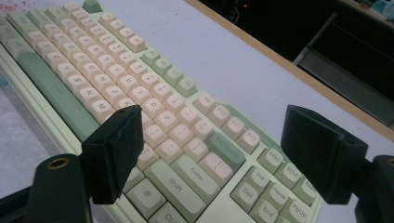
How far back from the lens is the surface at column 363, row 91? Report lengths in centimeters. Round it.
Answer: 139 cm
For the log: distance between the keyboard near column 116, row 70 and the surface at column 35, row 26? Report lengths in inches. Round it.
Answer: 4 in
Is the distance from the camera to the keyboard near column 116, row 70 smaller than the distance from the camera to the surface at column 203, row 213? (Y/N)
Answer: N
